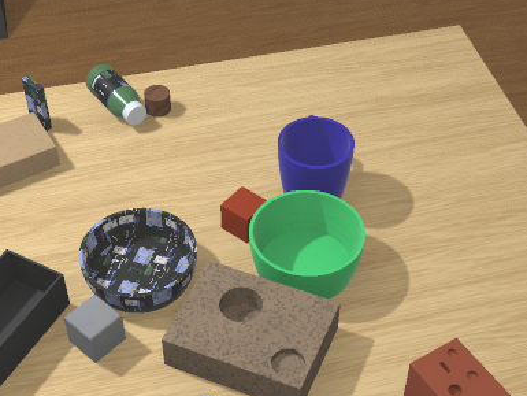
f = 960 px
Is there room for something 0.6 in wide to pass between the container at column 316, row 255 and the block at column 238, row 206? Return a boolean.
false
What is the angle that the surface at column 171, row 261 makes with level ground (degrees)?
0
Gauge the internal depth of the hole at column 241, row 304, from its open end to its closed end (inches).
1.1
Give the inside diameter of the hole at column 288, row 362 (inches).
1.4
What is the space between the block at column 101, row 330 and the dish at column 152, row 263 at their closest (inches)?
0.4
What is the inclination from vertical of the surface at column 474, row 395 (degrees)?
90
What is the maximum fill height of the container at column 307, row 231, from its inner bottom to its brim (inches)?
2.2
